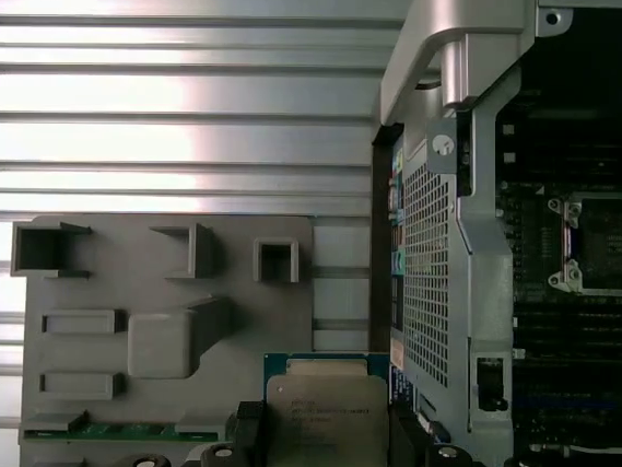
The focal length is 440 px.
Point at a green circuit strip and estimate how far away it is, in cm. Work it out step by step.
Pixel: (95, 430)
Opposite edges: (25, 431), (215, 433)
Apparent size = √((215 − 25)² + (433 − 431)²) = 190 px
Actual size ≈ 13.5 cm
Distance = focal length × actual size ÷ apparent size = 440 × 13.5 ÷ 190 = 31.3 cm
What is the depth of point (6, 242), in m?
0.340
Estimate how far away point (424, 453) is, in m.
0.116
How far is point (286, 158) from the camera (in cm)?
34.2
